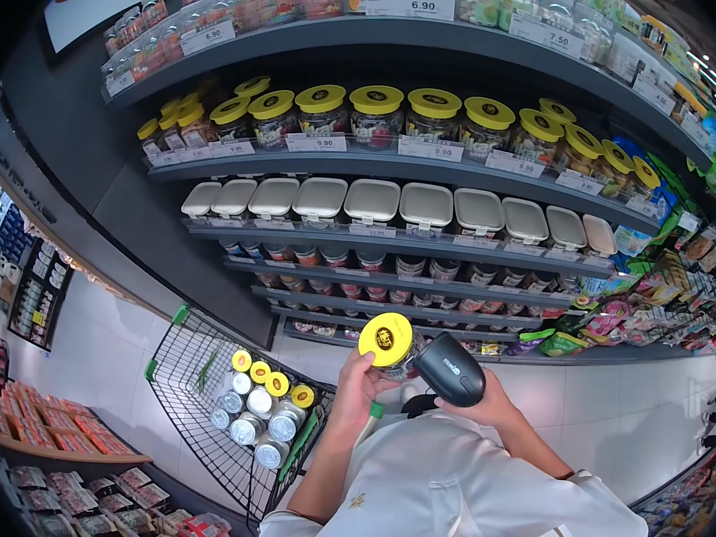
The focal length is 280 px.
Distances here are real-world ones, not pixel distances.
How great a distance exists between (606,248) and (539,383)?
120.9cm

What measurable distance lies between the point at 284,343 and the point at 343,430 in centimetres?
141.6

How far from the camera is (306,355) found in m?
1.660

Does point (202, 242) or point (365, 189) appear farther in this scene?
point (202, 242)

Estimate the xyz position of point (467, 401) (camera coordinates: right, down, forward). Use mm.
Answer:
(132, 162, 287)

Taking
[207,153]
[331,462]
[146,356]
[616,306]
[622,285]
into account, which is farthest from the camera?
[146,356]

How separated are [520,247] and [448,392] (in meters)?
0.407

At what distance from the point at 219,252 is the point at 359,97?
723 millimetres

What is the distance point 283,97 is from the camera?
0.393 m

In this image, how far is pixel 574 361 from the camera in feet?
4.012

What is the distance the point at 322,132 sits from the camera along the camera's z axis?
1.310ft

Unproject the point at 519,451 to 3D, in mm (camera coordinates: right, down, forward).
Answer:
(234, 265, 281)

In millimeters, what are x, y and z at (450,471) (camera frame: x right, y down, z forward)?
(101, 226, 232)

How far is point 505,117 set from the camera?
0.338 metres

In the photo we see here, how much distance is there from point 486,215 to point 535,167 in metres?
0.188

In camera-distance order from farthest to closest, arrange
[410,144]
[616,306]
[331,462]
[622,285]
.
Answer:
[616,306] → [622,285] → [410,144] → [331,462]

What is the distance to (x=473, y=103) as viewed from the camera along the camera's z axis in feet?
1.123

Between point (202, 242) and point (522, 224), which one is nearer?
point (522, 224)

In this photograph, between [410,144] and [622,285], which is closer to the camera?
[410,144]

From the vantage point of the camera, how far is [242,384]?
0.895m

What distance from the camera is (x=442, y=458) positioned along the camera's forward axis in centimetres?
27.2

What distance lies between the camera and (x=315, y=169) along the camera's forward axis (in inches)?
25.88

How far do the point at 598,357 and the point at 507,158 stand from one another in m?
1.773
